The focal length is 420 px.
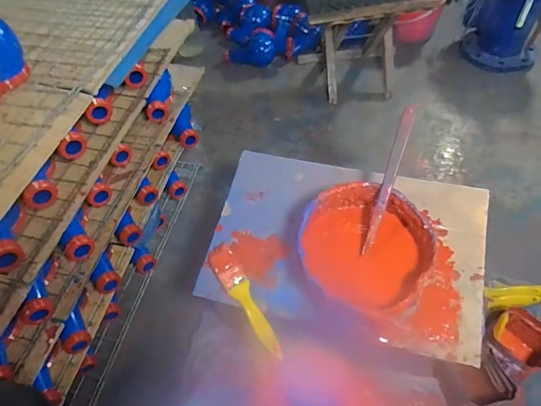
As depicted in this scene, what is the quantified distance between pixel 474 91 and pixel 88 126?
98.1cm

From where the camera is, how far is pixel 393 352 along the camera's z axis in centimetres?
71.9

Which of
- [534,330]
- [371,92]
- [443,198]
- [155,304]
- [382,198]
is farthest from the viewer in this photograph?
[371,92]

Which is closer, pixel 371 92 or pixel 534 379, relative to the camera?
pixel 534 379

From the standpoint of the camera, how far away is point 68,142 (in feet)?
1.963

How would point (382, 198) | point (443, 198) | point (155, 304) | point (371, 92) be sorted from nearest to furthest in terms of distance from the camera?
point (382, 198) → point (443, 198) → point (155, 304) → point (371, 92)

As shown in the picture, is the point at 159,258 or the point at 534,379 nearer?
the point at 534,379

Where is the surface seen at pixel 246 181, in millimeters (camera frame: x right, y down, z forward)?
(-38, -34, 652)

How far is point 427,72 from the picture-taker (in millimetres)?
1205

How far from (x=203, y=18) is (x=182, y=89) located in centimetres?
57.6

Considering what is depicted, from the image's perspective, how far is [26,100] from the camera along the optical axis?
1.950 feet

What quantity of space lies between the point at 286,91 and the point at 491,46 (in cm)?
58.6

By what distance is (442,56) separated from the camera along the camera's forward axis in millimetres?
1251

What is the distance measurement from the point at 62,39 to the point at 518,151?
1.016 m

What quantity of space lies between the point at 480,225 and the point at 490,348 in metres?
0.222

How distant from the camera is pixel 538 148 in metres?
1.012

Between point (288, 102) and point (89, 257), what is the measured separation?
0.709 m

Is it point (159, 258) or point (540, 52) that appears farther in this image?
point (540, 52)

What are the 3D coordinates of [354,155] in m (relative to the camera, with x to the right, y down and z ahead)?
(0.208, -0.118, 1.024)

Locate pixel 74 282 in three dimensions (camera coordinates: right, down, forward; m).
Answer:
(-0.306, 0.124, 0.649)

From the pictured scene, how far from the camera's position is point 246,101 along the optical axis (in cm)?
119.3

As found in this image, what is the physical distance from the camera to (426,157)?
101.7 cm

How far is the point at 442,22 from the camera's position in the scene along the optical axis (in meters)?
1.258
